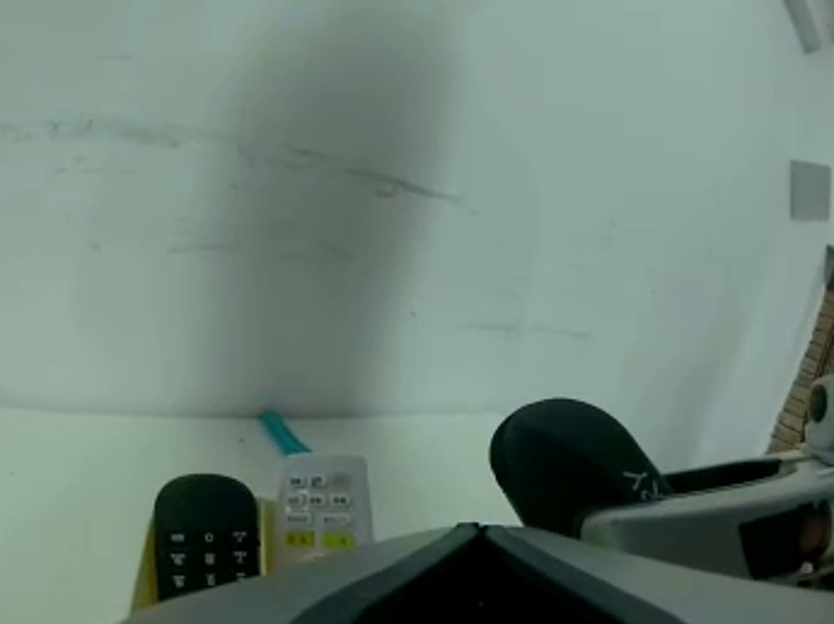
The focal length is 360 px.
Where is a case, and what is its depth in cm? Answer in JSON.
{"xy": [569, 463], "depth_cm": 15.4}
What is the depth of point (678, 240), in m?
0.68
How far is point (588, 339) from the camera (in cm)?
62.9
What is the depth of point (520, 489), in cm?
16.3
